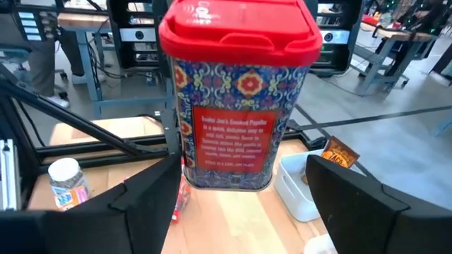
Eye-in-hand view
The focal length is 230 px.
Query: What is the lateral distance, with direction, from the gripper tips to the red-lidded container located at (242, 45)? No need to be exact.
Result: left: 6 mm
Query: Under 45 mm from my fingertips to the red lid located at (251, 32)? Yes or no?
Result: no
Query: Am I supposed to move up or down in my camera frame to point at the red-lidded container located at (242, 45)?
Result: up
